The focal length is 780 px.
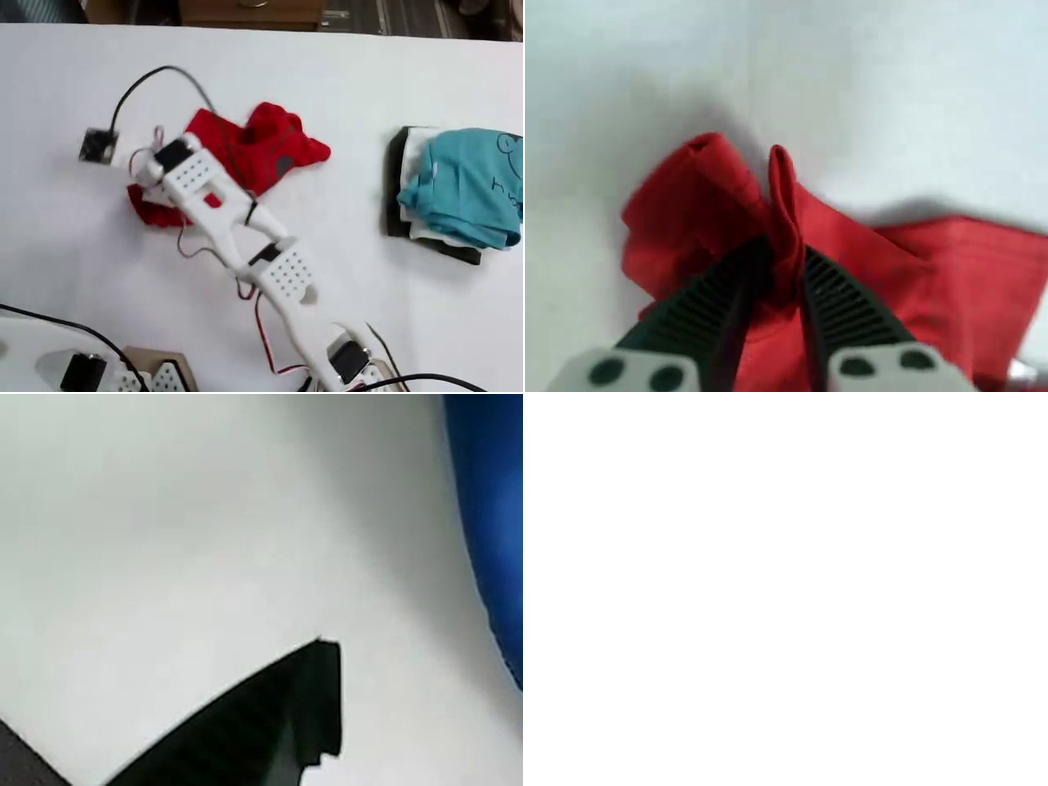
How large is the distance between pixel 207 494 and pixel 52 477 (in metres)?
0.044

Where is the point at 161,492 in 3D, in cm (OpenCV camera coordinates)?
(-2.7, -2.7, 21.7)

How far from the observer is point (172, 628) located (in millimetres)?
226

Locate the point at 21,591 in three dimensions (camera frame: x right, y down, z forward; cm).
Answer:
(-6.7, 0.0, 23.5)

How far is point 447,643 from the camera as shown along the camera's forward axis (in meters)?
0.206

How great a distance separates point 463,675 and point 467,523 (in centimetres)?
5.3

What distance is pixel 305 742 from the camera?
117mm

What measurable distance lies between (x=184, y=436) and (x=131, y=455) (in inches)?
0.63

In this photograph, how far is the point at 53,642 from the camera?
236mm

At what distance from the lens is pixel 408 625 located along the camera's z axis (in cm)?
20.8

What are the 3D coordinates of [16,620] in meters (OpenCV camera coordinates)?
(-0.070, 0.008, 0.238)

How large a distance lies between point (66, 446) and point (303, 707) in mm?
133

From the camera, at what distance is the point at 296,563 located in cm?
21.1

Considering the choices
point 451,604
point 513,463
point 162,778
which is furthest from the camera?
point 451,604

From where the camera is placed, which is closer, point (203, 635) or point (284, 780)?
point (284, 780)

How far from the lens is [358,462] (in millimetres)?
201

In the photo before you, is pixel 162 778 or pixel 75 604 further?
pixel 75 604

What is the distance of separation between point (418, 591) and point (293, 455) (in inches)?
1.94

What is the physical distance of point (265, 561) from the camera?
214 mm

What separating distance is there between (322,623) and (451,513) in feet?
0.153

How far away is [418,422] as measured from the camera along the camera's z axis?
7.64 inches

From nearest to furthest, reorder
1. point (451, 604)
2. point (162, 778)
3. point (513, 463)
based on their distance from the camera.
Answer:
point (162, 778)
point (513, 463)
point (451, 604)

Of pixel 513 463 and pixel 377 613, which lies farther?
pixel 377 613
